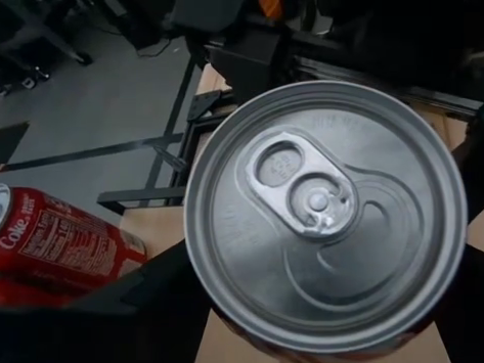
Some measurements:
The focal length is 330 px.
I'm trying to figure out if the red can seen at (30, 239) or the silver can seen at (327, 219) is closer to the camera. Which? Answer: The nearer one is the silver can.
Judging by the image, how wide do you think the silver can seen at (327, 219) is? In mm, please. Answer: roughly 62 mm
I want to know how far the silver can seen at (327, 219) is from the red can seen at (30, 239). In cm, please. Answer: Around 21.0 cm.
